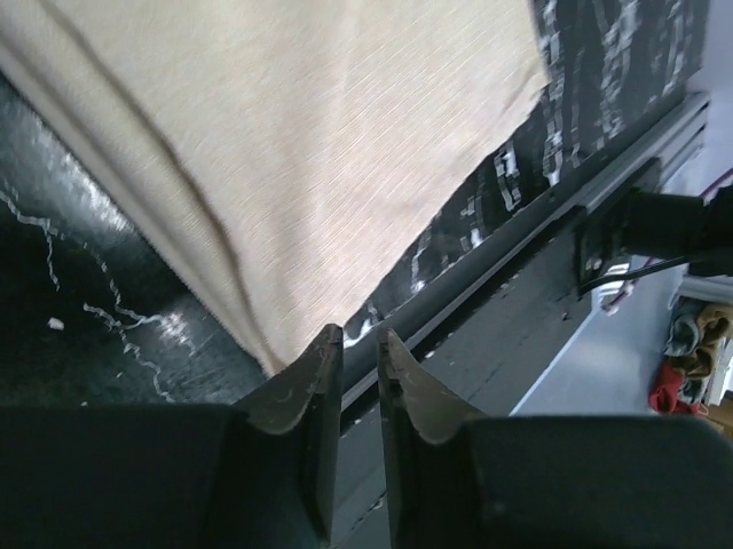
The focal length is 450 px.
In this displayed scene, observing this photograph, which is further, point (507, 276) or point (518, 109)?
point (507, 276)

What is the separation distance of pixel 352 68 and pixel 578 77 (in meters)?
0.227

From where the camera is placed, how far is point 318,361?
0.106m

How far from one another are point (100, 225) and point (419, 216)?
0.148 metres

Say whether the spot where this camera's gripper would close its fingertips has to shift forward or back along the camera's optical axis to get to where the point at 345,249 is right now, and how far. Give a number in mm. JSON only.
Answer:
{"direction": "forward", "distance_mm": 56}

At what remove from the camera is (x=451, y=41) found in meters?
0.225

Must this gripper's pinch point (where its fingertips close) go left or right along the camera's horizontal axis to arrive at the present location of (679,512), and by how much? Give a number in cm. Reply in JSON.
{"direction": "right", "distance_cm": 2.3}

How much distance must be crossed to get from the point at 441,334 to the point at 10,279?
220mm

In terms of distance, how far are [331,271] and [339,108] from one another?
0.070 metres

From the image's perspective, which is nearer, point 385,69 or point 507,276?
point 385,69

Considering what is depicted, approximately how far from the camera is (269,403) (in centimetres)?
8.1

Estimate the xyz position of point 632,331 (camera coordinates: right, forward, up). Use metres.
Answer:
(0.347, 0.580, -0.069)

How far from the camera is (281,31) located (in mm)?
158

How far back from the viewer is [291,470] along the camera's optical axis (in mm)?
50

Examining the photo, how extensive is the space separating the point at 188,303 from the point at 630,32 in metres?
0.420

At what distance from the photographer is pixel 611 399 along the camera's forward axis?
58.8cm

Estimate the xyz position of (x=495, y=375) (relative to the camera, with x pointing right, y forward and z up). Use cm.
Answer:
(9.5, 33.5, -7.3)

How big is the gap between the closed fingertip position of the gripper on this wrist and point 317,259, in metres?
0.057

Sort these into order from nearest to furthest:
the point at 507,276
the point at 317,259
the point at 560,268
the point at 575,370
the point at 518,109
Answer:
1. the point at 317,259
2. the point at 518,109
3. the point at 507,276
4. the point at 560,268
5. the point at 575,370

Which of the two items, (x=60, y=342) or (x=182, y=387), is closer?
(x=60, y=342)

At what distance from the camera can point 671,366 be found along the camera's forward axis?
766 mm

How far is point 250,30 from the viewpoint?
150mm

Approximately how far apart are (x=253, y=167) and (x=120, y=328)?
0.235 ft

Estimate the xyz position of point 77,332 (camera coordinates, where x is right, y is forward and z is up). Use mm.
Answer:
(-92, 139, -17)

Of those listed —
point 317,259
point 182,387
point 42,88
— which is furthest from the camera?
point 317,259

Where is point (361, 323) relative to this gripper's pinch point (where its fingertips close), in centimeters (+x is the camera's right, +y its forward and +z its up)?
(-0.2, 7.8, -0.3)

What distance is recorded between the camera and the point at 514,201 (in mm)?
305
